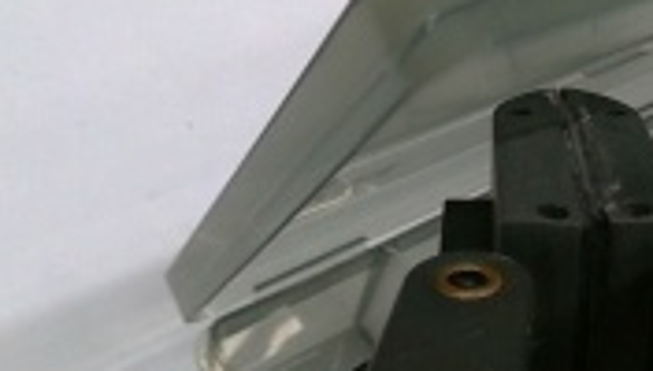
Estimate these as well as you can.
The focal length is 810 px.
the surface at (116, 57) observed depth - 11 inches
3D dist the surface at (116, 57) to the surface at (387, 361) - 10 inches
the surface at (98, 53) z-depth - 11 inches
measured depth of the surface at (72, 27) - 12 inches
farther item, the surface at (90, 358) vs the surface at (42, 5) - the surface at (42, 5)
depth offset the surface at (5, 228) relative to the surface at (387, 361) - 7 inches
